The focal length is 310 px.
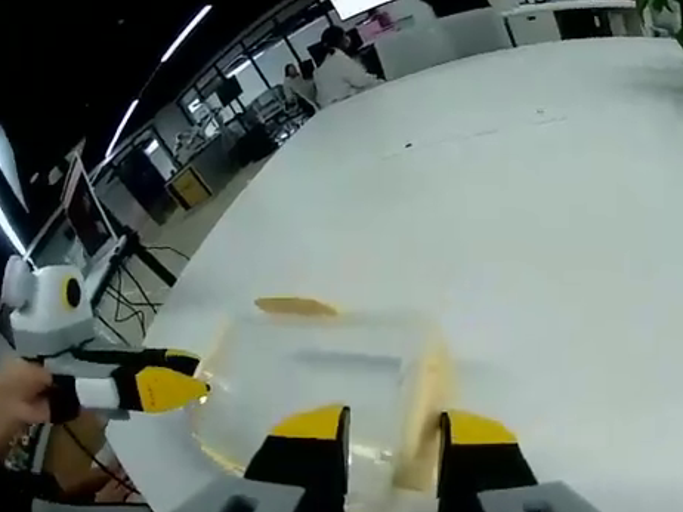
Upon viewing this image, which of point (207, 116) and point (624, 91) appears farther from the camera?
point (207, 116)

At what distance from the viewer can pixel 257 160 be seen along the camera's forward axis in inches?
172.77

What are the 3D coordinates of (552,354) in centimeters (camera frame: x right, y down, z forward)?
(12.8, 6.2, 15.3)

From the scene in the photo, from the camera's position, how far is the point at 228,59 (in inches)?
176.06

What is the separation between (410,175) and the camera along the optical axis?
38.3cm

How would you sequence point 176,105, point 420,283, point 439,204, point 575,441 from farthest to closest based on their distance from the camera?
point 176,105 → point 439,204 → point 420,283 → point 575,441

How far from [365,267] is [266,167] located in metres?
0.62

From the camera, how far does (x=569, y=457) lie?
10.5cm

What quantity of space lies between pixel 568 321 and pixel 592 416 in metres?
0.07

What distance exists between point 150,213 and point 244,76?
9.699ft

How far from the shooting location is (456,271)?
0.24 meters

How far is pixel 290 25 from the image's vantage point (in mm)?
4053

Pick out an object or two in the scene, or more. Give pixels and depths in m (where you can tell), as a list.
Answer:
- large white tabletop [626,222]: 0.168 m
- clear plastic food container [314,392]

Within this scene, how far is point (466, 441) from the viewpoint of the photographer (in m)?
0.08

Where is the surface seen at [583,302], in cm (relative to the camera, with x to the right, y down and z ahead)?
(15.9, 3.2, 15.9)

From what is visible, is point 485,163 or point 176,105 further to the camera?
point 176,105

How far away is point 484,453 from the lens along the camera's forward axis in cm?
6.9

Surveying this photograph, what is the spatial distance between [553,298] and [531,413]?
0.08 m
